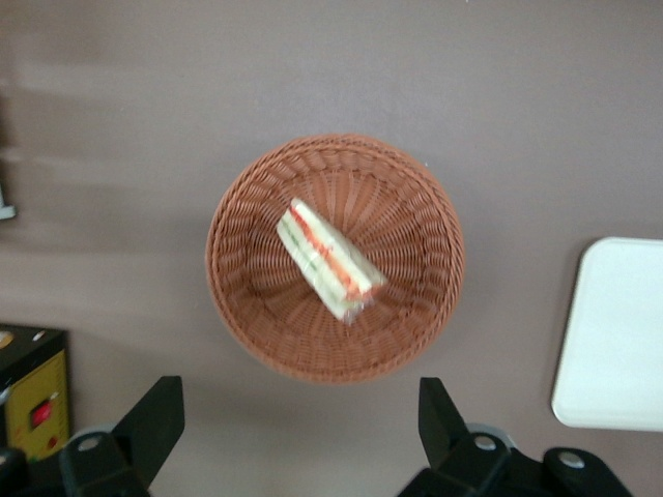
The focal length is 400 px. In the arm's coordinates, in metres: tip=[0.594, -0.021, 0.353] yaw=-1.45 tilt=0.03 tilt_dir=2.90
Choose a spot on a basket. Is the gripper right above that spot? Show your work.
Basket: pixel (249, 311)
Spot straight below the gripper: (323, 256)
Error right in the picture ≈ -0.096 m
Error up in the picture ≈ -0.082 m
Picture right, in the arm's axes = (cos(yaw), sin(yaw)) = (cos(-1.45), sin(-1.45)) = (0.121, -0.993)
Picture up, in the arm's axes = (-sin(yaw), cos(yaw)) = (0.993, 0.121)
Move = error right * picture right + error up * picture up = -0.096 * (0.121, -0.993) + (-0.082) * (0.993, 0.121) = (-0.093, 0.085) m
New position = tip + move = (0.594, -0.021) + (-0.093, 0.085) = (0.501, 0.064) m
Length of the move = sqrt((-0.093)^2 + 0.085^2) = 0.126 m
Lined up (within 0.02 m)? 0.126 >= 0.02, so no
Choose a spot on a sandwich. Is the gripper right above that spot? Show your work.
Sandwich: pixel (329, 259)
Spot straight below the gripper: (323, 256)
Error right in the picture ≈ 0.007 m
Error up in the picture ≈ -0.003 m
Picture right, in the arm's axes = (cos(yaw), sin(yaw)) = (cos(-1.45), sin(-1.45)) = (0.121, -0.993)
Picture up, in the arm's axes = (-sin(yaw), cos(yaw)) = (0.993, 0.121)
Move = error right * picture right + error up * picture up = 0.007 * (0.121, -0.993) + (-0.003) * (0.993, 0.121) = (-0.002, -0.007) m
New position = tip + move = (0.594, -0.021) + (-0.002, -0.007) = (0.592, -0.028) m
Length of the move = sqrt((-0.002)^2 + (-0.007)^2) = 0.007 m
Lined up (within 0.02 m)? 0.007 < 0.02, so yes
